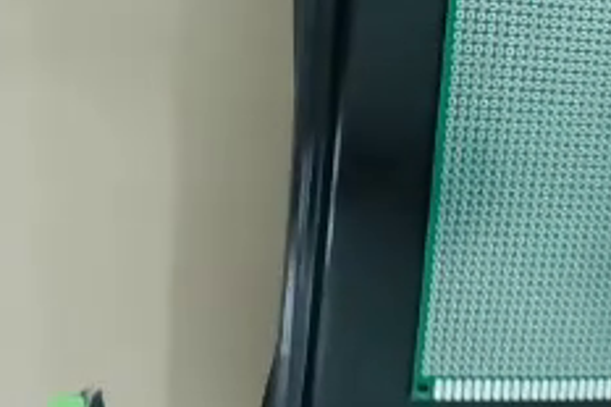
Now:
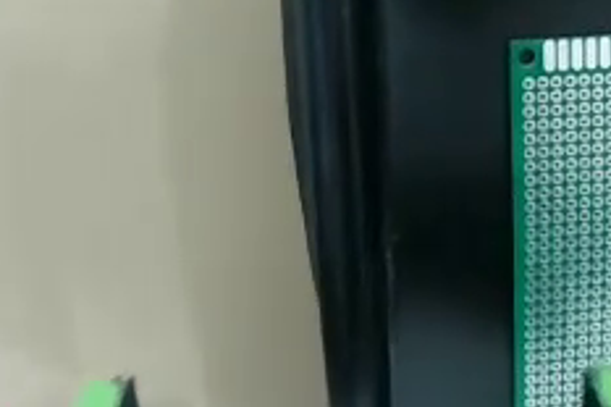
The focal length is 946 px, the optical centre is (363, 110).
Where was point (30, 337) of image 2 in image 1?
[28, 114]
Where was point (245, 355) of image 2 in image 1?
[209, 149]
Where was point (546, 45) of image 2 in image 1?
out of view
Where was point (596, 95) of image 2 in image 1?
out of view
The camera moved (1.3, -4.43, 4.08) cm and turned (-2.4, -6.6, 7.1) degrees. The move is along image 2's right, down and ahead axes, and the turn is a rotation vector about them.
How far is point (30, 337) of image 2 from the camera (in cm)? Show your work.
In image 1: (28, 114)
Lens distortion: too large to triangulate
Depth by eye: about 17.4 cm
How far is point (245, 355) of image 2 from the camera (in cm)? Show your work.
In image 1: (209, 149)
Lens distortion: too large to triangulate
Depth by eye: about 17.6 cm
